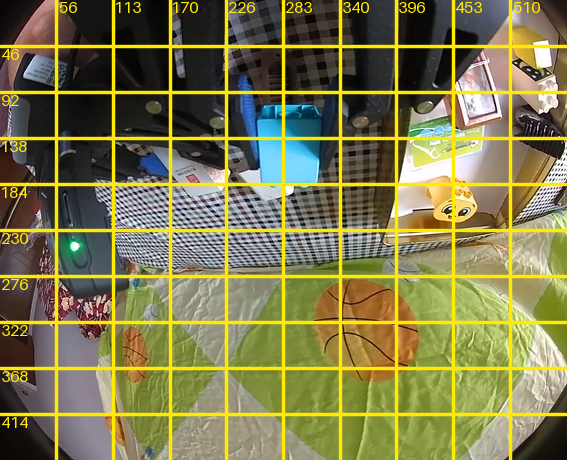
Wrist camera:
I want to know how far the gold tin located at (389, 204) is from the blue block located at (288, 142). 11.1 cm
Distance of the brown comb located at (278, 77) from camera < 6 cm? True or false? false
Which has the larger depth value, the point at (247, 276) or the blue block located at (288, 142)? the point at (247, 276)
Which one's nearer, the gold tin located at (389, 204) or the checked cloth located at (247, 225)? the gold tin
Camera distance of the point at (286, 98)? 13.5 cm
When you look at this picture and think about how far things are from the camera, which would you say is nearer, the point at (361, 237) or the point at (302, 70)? the point at (302, 70)
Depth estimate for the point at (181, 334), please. 36.2 cm
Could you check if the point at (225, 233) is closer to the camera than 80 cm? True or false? true
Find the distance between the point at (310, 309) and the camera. 31.1 cm
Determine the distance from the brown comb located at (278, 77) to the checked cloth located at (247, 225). 21.4 cm
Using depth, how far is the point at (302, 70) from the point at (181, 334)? 48.0 cm
